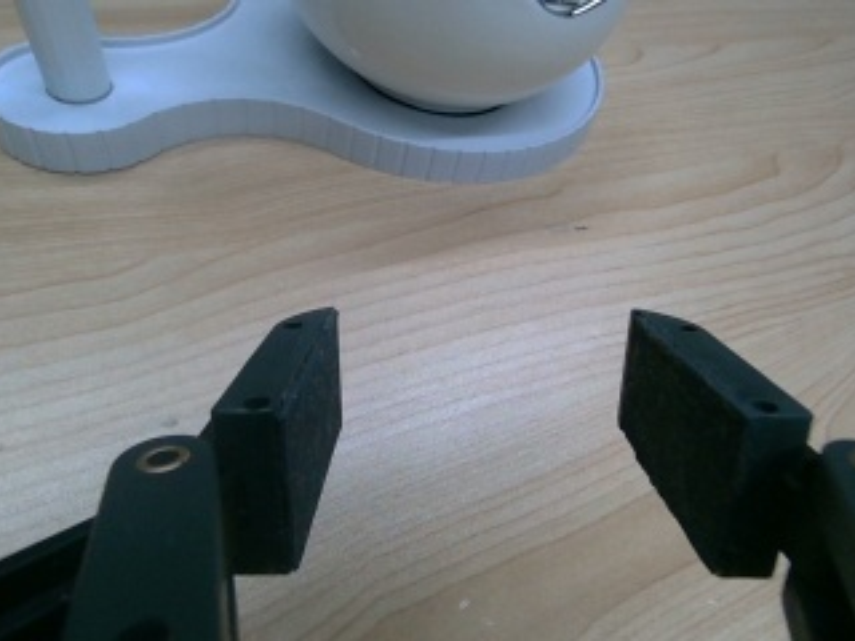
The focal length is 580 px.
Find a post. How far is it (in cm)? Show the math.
Pixel: (68, 44)
Edges: (36, 57), (99, 36)
Size in pixels = sqrt((99 - 36)^2 + (57 - 36)^2) = 66 px
Real size ≈ 2.0 cm
Distance = focal length * real size / size in pixels = 580 * 2.0 / 66 = 17.6 cm
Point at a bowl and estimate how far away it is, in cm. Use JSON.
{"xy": [458, 44], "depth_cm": 17.8}
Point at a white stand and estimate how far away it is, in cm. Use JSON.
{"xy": [265, 113], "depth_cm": 21.4}
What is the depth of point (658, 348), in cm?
8.9
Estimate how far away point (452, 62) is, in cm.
18.4
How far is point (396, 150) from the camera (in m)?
0.215
